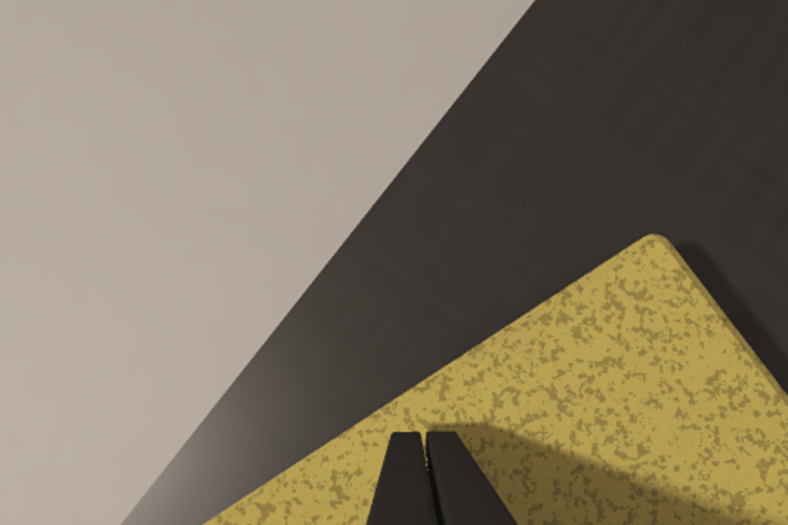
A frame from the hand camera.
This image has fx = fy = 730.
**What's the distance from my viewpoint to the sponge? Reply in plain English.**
I'd estimate 0.132 metres.

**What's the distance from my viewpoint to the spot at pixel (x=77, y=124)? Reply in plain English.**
I'd estimate 0.185 metres.

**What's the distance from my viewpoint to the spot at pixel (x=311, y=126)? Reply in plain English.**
I'd estimate 0.181 metres.

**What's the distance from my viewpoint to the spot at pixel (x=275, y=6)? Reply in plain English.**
I'd estimate 0.190 metres.

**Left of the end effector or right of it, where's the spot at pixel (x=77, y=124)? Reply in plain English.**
Hmm, left.

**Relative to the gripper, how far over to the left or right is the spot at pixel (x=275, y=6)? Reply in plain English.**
It comes to 0.032 metres to the left.

